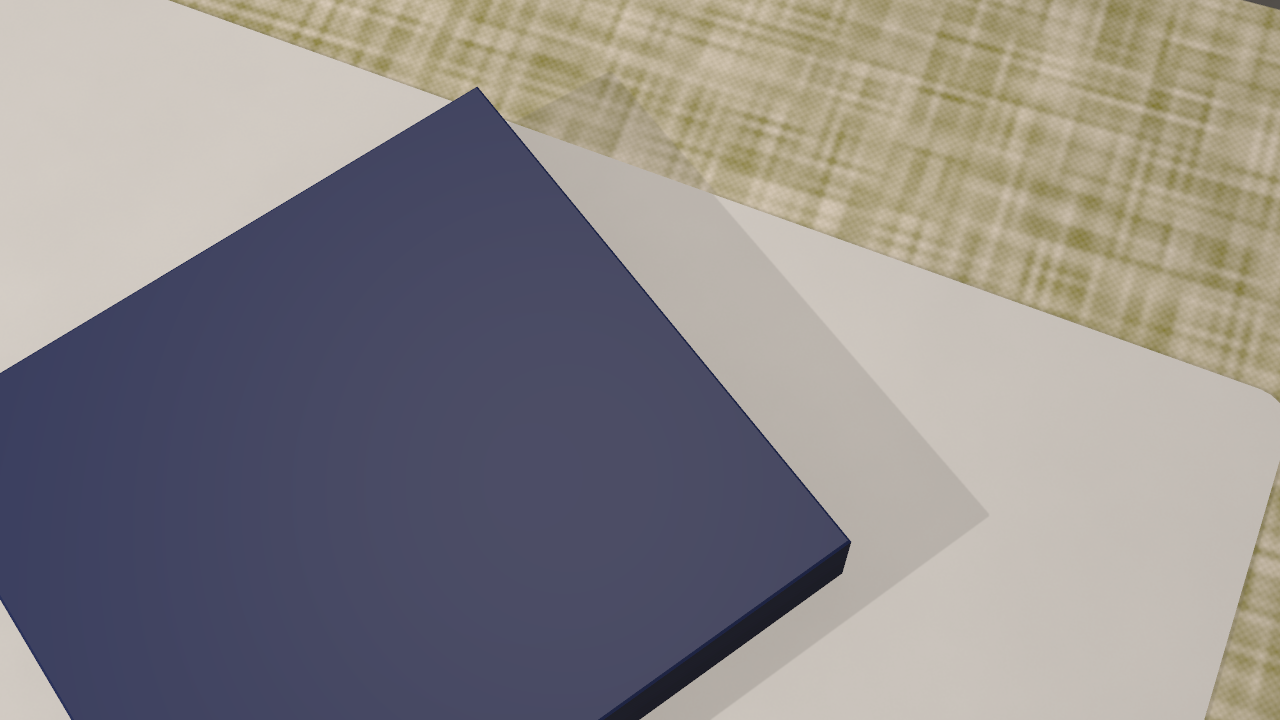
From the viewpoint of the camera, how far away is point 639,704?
0.521m

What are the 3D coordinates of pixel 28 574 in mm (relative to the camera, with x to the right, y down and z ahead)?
(-183, 64, 527)

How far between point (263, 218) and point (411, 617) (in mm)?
146

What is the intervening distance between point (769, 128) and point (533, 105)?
8.5 centimetres

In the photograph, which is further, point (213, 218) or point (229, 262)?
point (213, 218)

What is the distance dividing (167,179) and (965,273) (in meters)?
0.280

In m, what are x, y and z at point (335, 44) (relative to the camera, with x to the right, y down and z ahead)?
(-0.111, -0.115, 0.646)

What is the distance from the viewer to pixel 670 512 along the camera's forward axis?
1.747 ft

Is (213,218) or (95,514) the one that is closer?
(95,514)

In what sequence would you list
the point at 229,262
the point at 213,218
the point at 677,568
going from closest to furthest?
1. the point at 677,568
2. the point at 229,262
3. the point at 213,218

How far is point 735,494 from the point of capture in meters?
0.535

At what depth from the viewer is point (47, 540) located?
53.2 cm

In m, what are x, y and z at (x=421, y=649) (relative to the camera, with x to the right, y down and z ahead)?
(-0.064, 0.085, 0.516)

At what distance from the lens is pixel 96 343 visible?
22.02 inches

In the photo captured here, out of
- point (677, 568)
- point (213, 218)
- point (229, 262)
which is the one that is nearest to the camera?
point (677, 568)

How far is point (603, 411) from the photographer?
54.7 centimetres

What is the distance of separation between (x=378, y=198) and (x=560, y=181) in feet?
0.231

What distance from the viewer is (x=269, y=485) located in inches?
21.19

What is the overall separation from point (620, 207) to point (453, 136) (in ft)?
0.211

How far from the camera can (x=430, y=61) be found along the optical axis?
64.2 cm

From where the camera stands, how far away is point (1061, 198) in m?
0.614

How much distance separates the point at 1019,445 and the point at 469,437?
0.586ft
